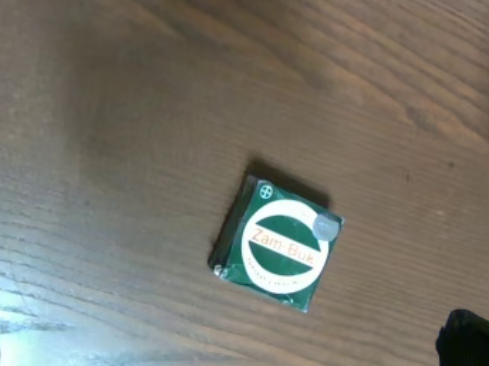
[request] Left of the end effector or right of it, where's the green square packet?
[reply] Right.
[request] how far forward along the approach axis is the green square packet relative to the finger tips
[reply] Approximately 0.157m.
